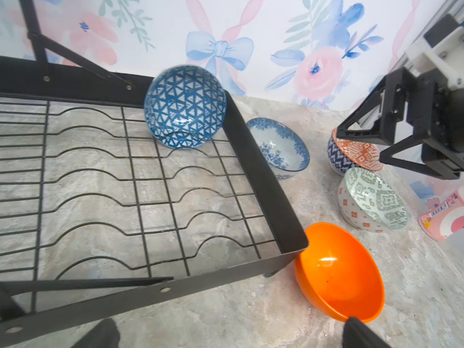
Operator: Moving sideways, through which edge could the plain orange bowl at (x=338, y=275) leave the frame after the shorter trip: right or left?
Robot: right
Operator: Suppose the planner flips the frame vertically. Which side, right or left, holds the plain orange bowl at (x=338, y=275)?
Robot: right
